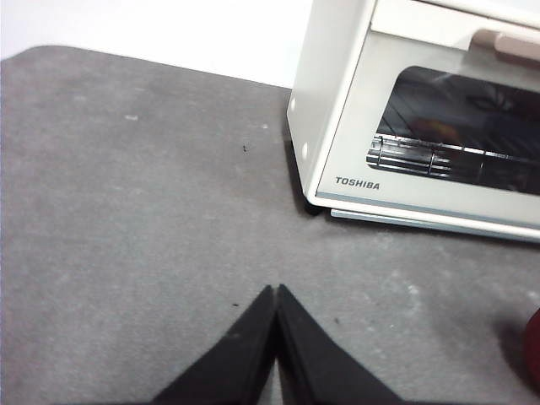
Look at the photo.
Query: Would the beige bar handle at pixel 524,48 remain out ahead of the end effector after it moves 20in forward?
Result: no
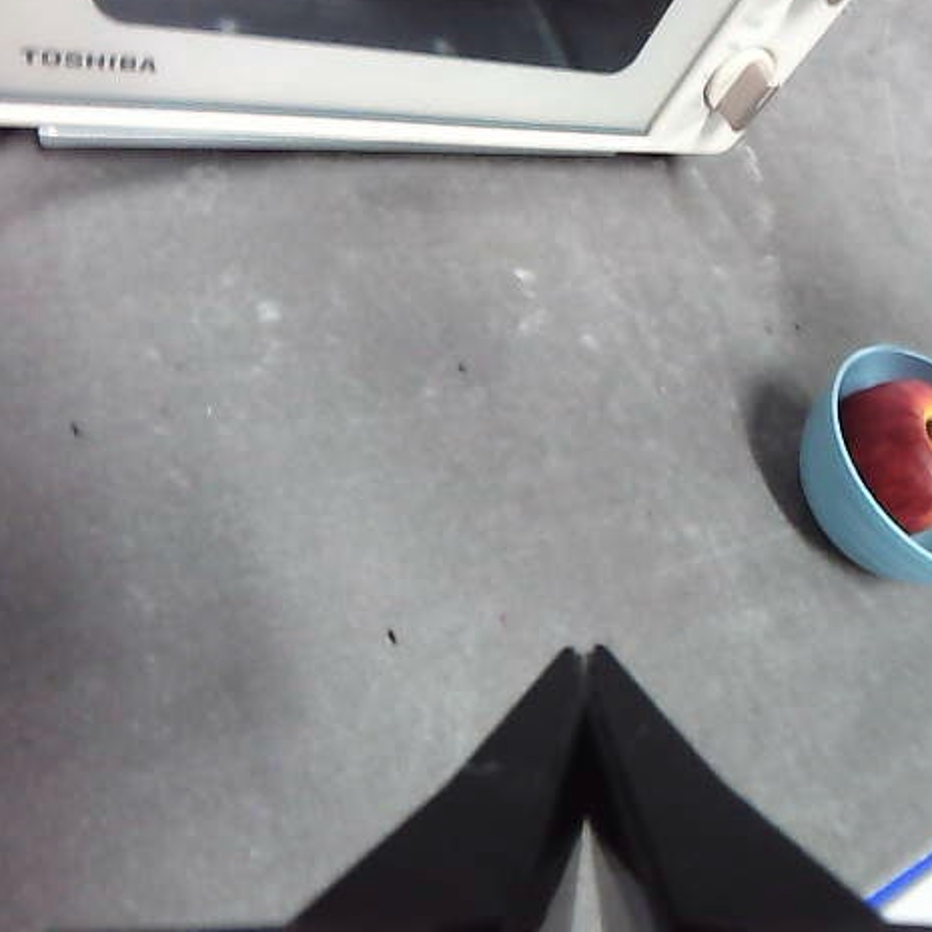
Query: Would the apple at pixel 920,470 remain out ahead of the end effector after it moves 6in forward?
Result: yes
